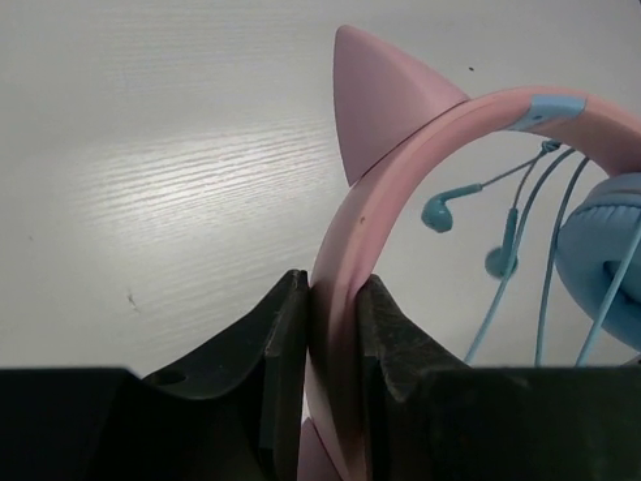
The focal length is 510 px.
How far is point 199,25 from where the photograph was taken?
1.235ft

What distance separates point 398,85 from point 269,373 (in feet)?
0.306

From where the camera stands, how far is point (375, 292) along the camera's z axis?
0.402 feet

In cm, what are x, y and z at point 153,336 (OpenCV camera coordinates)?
(-10.2, 5.9, 31.9)

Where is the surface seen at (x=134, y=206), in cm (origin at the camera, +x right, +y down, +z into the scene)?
(-11.8, -2.2, 33.2)

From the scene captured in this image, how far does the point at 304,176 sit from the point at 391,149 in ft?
0.808

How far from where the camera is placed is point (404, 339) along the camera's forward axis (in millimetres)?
93

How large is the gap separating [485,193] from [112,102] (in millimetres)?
306

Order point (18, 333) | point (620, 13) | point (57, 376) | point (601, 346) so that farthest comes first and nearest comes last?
point (620, 13)
point (601, 346)
point (18, 333)
point (57, 376)

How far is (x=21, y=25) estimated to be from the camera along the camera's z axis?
33.0cm

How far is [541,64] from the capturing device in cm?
51.1

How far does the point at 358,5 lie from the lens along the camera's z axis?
43.7 centimetres

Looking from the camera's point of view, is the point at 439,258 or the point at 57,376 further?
the point at 439,258

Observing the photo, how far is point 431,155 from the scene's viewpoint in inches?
5.32

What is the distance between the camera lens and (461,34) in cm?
47.7

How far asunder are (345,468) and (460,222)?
325 millimetres

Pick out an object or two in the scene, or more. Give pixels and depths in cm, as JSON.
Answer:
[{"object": "pink headband", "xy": [454, 129], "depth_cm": 13.7}]

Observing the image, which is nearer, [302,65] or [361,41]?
[361,41]
